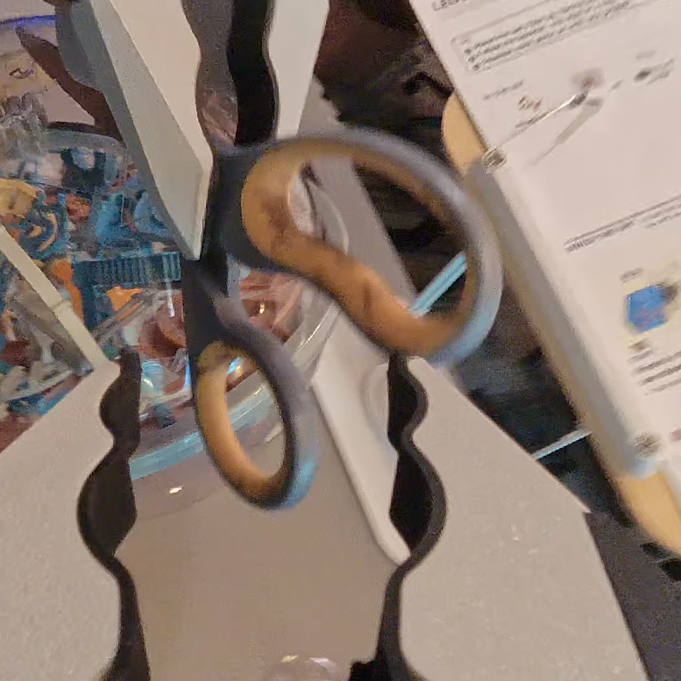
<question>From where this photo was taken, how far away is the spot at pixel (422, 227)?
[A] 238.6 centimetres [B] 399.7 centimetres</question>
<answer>[A] 238.6 centimetres</answer>
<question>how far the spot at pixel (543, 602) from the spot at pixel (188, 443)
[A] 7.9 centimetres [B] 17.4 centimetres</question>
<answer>[B] 17.4 centimetres</answer>
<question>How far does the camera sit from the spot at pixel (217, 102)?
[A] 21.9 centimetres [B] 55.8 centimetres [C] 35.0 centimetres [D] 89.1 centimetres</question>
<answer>[A] 21.9 centimetres</answer>
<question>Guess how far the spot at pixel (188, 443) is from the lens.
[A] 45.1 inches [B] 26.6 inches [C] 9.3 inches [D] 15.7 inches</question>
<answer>[C] 9.3 inches</answer>
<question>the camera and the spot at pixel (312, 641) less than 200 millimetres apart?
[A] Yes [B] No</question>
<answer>[B] No</answer>
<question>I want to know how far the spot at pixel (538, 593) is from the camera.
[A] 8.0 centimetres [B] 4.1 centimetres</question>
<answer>[A] 8.0 centimetres</answer>
